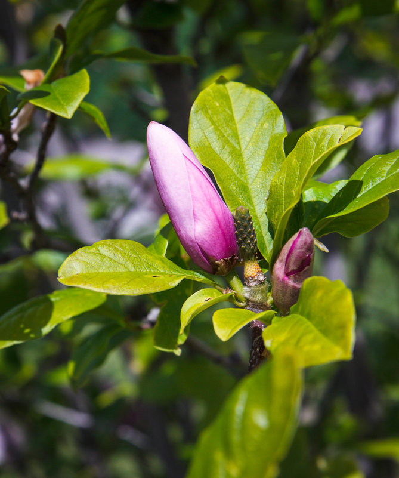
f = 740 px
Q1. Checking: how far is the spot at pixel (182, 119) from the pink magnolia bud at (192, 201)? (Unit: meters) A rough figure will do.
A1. about 0.17 meters

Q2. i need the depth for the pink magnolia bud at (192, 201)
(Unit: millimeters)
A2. about 273 millimeters

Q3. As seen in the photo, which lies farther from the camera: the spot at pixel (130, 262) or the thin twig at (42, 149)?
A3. the thin twig at (42, 149)

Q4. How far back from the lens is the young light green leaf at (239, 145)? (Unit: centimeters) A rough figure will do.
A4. about 30 centimeters

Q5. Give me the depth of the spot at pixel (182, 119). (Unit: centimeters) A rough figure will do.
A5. about 43 centimeters

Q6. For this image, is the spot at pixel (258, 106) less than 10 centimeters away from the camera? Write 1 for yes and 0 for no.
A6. 0

